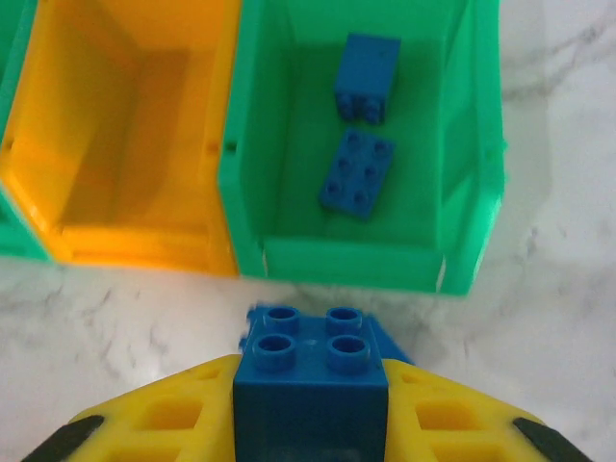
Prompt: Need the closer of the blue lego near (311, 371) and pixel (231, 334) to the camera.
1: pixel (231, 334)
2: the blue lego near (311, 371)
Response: 2

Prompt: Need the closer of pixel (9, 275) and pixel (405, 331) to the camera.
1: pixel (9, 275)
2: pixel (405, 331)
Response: 2

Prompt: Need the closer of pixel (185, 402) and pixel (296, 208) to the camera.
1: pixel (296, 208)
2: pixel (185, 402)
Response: 2

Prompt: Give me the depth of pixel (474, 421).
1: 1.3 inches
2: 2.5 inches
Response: 2

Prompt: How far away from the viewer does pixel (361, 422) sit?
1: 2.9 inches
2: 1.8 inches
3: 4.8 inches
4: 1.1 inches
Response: 1

